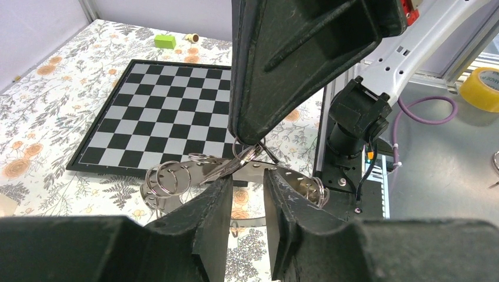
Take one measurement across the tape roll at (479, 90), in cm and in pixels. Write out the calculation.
Real size ≈ 9.9 cm
Opposite edges: (479, 67), (479, 108)
Size in pixels = 108 − 67 = 41 px
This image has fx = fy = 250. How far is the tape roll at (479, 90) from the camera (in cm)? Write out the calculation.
Distance from the camera = focal length × real size ÷ size in pixels = 250 × 9.9 ÷ 41 = 60.4 cm
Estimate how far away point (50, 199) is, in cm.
42.1
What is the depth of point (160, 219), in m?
0.076
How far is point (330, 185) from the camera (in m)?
0.443
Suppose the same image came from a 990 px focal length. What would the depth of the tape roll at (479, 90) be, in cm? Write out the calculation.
Distance from the camera = focal length × real size ÷ size in pixels = 990 × 9.9 ÷ 41 = 239.0 cm
